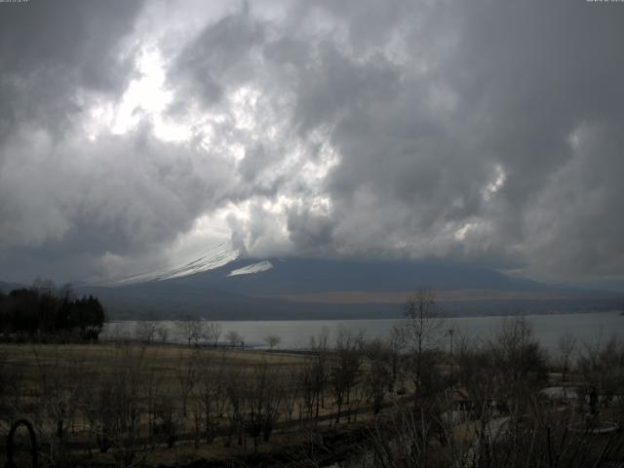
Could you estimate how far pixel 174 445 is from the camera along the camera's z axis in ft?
123

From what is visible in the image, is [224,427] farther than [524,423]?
Yes

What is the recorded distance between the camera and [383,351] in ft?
252

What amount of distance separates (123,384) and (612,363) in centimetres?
4721

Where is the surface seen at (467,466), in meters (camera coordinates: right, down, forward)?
(2.82, 4.22, 10.56)

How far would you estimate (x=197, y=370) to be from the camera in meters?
52.8

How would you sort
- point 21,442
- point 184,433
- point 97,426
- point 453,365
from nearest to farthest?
point 21,442
point 97,426
point 184,433
point 453,365

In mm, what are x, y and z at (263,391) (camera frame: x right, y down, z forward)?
(-3472, 11328, 41844)

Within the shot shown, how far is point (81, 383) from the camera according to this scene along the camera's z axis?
36156 mm

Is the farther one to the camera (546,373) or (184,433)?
(546,373)

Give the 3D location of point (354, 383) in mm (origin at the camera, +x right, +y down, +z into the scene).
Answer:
(4157, 14667, 57000)

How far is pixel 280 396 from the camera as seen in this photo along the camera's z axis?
142 ft

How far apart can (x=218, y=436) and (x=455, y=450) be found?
3483cm

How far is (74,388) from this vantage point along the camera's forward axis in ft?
107

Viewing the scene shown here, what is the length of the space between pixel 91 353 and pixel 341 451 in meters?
49.5

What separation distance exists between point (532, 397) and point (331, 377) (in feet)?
145

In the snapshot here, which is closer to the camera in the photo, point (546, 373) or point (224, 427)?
point (224, 427)

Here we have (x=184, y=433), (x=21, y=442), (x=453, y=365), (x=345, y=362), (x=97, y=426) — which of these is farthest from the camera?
(x=453, y=365)

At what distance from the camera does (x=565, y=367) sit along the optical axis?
6288 centimetres

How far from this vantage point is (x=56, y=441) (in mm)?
24250

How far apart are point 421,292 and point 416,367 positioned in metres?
13.0

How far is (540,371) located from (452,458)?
56.3m

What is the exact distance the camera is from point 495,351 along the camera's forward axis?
178ft
